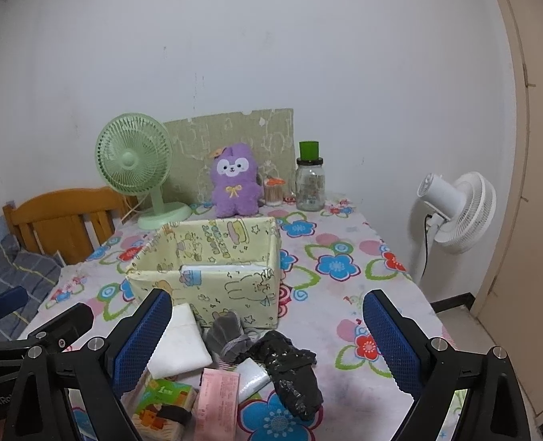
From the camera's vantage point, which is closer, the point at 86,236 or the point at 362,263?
the point at 362,263

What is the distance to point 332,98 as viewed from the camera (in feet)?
2.206

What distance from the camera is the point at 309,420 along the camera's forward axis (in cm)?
18.0

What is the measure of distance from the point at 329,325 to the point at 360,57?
750mm

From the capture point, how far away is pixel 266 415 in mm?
190

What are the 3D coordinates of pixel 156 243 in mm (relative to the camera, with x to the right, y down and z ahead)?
(-181, 36, 357)

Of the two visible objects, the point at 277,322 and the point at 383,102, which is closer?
the point at 277,322

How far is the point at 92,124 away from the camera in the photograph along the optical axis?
0.657m

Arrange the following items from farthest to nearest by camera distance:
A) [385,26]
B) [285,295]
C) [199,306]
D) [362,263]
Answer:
1. [385,26]
2. [362,263]
3. [285,295]
4. [199,306]

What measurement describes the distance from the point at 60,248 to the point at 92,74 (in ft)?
2.492

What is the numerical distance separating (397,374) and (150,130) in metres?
0.609

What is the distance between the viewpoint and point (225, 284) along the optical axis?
26.7 centimetres

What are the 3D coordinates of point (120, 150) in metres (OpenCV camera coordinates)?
(-0.364, -0.170, 0.496)

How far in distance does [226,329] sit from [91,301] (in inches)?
11.87

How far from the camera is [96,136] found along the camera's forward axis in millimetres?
675

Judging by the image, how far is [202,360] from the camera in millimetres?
223

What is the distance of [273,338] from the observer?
25.1cm

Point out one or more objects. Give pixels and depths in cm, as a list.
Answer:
- grey sock (228,337): 24.7 cm
